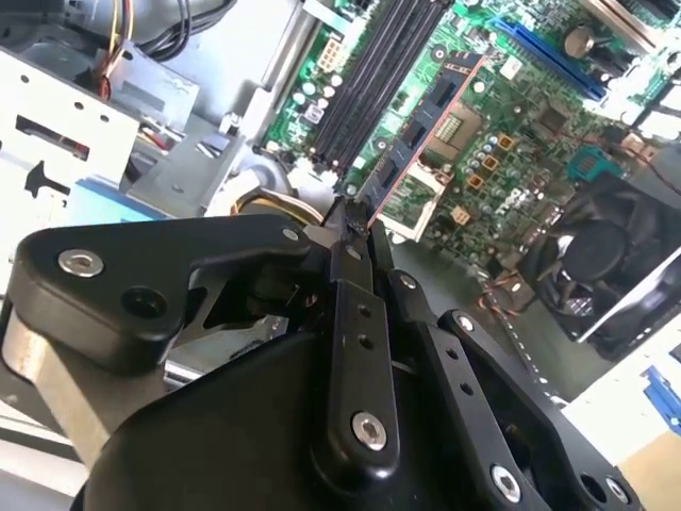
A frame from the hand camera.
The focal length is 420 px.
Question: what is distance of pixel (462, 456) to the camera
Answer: 7 cm

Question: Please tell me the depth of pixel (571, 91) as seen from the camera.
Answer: 31 cm

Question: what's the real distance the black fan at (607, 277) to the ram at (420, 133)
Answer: 18 cm

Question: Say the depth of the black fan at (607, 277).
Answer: 26 cm

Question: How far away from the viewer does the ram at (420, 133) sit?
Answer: 15 cm

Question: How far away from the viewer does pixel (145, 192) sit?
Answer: 20 cm

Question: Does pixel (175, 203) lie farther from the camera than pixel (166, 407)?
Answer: Yes

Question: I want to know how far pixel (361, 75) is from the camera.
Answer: 30 cm

